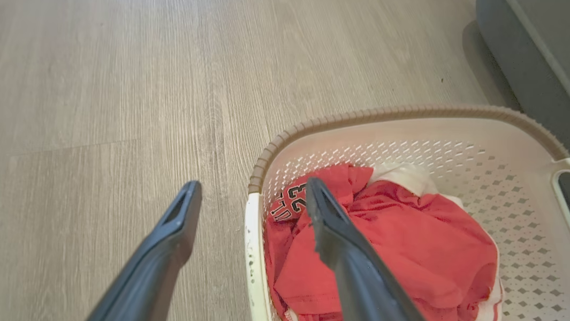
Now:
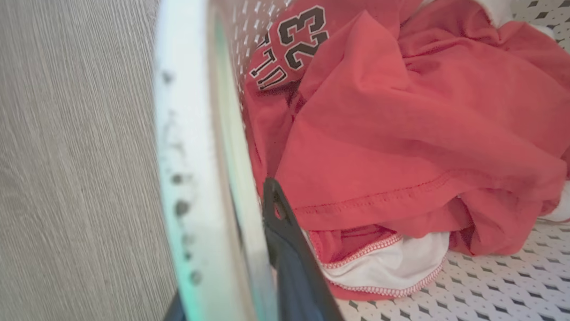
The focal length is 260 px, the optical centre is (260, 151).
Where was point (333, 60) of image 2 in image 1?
hidden
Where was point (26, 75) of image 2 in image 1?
[92, 242]
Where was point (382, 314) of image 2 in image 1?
out of view
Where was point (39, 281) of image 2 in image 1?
out of view
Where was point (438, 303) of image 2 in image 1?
out of view
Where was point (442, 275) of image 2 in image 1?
out of view
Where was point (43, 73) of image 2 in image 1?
[107, 242]
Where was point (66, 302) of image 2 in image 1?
out of view
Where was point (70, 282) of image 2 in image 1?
out of view
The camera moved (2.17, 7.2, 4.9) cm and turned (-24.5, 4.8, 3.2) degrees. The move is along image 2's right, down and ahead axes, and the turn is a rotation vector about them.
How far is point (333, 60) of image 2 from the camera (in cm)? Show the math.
Same point in image 1: hidden, so can't triangulate
Estimated depth ~ 14.3 cm
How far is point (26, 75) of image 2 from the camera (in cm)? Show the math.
Same point in image 1: (92, 242)
Lens distortion: too large to triangulate
Estimated depth ~ 28.1 cm
